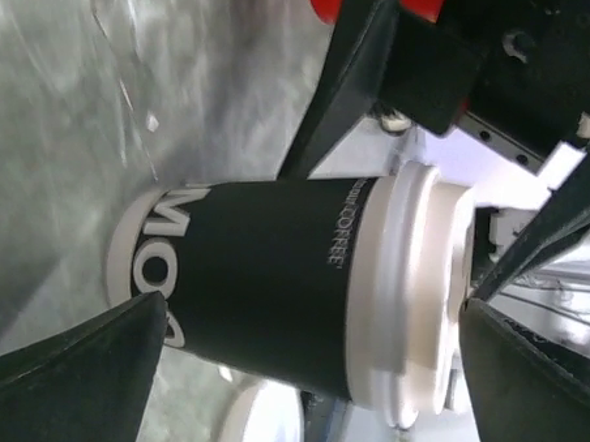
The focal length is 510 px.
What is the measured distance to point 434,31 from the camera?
21.3cm

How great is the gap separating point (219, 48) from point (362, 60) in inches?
3.03

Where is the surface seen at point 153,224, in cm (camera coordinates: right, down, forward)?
(-4.9, 0.2, 18.2)

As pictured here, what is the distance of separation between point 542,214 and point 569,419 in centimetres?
11.2

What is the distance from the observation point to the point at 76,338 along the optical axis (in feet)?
0.353

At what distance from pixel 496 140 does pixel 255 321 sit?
0.146 metres

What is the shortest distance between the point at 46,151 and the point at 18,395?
0.096 meters

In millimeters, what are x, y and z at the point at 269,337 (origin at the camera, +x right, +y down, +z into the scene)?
(-8, 36, 156)

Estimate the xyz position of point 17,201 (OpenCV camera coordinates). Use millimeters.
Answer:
(-79, -5, 151)

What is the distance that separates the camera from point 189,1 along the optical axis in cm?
22.3

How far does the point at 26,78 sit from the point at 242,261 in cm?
8.0

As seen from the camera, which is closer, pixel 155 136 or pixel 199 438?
pixel 155 136

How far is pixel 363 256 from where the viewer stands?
14.0 cm

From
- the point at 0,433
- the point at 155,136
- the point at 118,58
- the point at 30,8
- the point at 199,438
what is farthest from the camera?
the point at 199,438

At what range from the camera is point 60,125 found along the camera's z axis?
163 millimetres

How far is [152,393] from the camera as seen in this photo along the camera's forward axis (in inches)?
8.55

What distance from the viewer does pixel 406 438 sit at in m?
1.015

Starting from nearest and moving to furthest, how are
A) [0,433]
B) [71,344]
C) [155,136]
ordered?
[0,433] < [71,344] < [155,136]

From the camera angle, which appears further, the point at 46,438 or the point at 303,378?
the point at 303,378

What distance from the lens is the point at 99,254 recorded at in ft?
0.601

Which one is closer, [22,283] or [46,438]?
[46,438]

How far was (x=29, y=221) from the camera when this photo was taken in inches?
6.11

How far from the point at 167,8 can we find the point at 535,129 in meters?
0.164
